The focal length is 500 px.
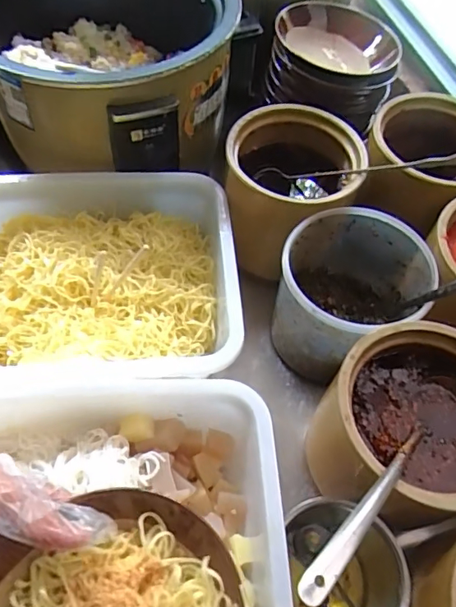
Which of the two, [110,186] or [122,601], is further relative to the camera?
[110,186]

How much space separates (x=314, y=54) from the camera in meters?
0.696

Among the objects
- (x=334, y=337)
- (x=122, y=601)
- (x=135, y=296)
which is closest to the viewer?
(x=122, y=601)

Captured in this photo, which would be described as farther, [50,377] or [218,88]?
[218,88]

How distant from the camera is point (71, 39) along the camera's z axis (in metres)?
0.714

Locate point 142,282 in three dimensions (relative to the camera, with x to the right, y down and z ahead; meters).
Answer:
(-0.098, -0.024, 0.568)

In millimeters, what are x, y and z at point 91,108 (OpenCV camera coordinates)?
(-149, -212, 539)

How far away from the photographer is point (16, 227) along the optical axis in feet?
2.016

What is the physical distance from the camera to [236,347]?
1.601 ft

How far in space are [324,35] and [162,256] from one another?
1.286 feet

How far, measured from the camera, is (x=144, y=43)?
2.537ft

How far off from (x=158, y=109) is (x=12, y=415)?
35.6cm

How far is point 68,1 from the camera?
680mm

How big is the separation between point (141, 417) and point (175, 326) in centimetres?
11.3

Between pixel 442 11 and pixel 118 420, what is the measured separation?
3.665 ft

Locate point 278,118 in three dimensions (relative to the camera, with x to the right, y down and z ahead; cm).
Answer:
(6.2, -22.9, 61.6)

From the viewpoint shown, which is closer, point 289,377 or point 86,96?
point 86,96

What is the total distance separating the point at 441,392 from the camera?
0.470 metres

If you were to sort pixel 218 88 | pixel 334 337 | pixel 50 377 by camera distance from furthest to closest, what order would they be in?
pixel 218 88 > pixel 334 337 > pixel 50 377

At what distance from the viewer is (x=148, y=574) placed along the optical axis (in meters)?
0.314

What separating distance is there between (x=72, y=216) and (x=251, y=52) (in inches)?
16.61

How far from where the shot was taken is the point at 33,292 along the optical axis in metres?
0.552

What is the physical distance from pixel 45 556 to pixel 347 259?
1.511 feet
